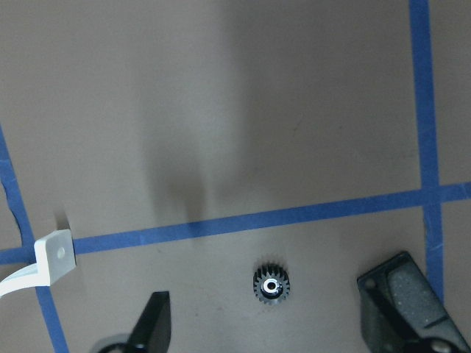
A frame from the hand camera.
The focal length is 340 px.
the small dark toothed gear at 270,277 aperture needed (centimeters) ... 2.1
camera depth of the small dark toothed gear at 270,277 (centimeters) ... 20.2
